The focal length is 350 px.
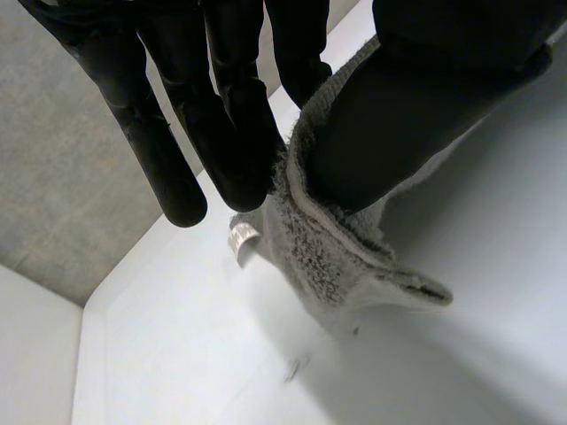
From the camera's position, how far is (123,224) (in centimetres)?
71.6

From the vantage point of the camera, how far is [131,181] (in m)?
0.70

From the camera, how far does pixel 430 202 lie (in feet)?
0.87

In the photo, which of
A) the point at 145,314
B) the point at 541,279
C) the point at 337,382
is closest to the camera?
the point at 541,279

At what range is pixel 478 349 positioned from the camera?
0.598 ft

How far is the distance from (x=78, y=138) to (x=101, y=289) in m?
0.30

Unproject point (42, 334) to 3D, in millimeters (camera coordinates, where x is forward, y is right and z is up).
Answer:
(541, -379, -187)

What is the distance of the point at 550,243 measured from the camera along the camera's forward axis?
0.19 m

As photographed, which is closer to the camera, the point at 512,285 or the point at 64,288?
the point at 512,285

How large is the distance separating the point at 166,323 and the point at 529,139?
41.1 cm

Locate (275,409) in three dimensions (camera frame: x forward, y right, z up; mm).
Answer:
(235, -6, -132)

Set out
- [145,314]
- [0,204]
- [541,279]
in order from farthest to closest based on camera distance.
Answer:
[0,204] → [145,314] → [541,279]

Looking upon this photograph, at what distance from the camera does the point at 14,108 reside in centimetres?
59.3

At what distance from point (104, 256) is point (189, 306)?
39.7 centimetres

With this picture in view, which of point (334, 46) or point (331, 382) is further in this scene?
point (334, 46)

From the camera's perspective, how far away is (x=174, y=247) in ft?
1.87

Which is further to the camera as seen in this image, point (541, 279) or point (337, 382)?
point (337, 382)

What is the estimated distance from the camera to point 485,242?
218 millimetres

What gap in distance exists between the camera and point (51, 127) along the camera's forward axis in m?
0.62

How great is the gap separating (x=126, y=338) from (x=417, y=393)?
0.41 metres

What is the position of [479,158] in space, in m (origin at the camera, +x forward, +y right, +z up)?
(0.264, 0.149, 0.044)

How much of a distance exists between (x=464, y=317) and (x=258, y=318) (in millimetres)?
174

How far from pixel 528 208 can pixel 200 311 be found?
32.1 cm
